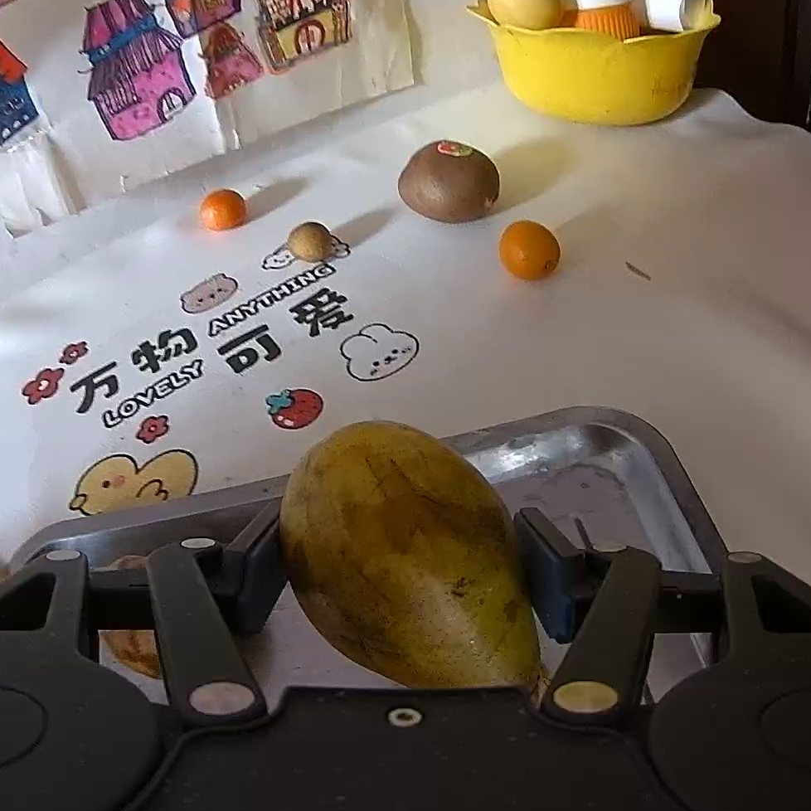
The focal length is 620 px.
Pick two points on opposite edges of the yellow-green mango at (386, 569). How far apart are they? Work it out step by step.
Physical span ≈ 4.3 cm
Endpoints: (293, 591), (514, 539)
Span in the image = √((514 − 293)² + (591 − 539)²) = 227 px
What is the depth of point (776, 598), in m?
0.07
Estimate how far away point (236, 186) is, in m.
0.48
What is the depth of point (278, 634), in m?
0.22
